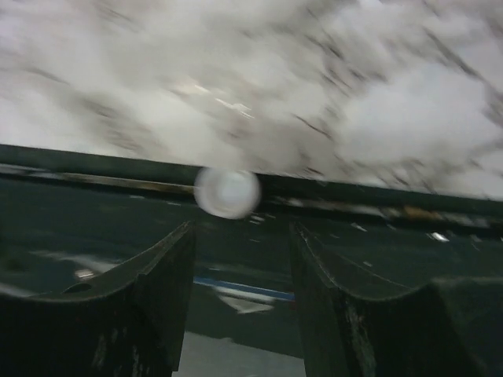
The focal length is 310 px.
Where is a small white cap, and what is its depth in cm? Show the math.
Position in the image: (228, 194)
Endpoints: (194, 191), (260, 197)
Apparent size = sqrt((260 - 194)^2 + (197 - 191)^2) = 66 px
True size: about 3.7 cm
Distance from the camera = focal length * true size / apparent size = 310 * 3.7 / 66 = 17.4 cm
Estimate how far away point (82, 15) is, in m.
0.131
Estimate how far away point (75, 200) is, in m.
0.199
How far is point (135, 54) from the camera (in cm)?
13.4
